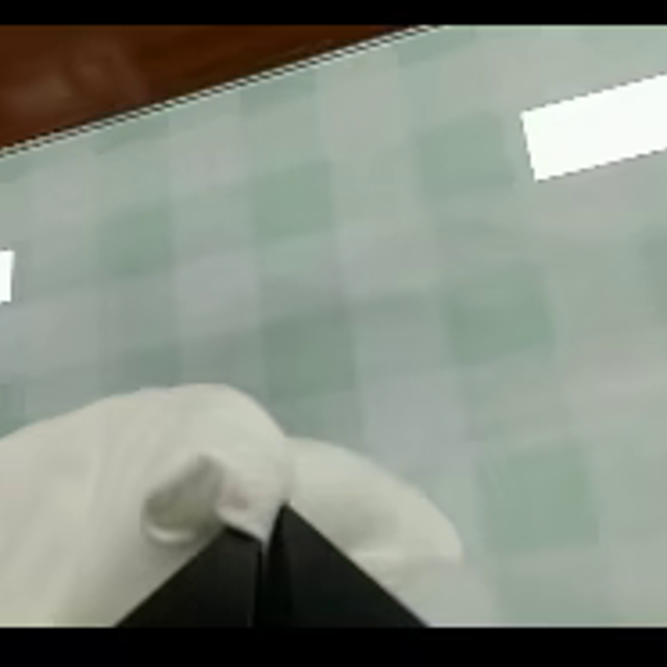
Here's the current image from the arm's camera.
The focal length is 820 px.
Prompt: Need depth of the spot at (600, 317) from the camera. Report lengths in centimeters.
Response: 31.6 cm

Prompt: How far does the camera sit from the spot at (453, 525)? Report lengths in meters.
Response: 0.301 m

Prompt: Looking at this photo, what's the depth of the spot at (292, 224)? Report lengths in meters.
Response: 0.358 m

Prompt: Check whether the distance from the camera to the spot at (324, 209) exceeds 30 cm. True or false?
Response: true

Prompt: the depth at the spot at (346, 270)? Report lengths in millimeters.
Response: 345 mm

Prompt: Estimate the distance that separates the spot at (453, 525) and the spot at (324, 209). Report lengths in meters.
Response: 0.143 m

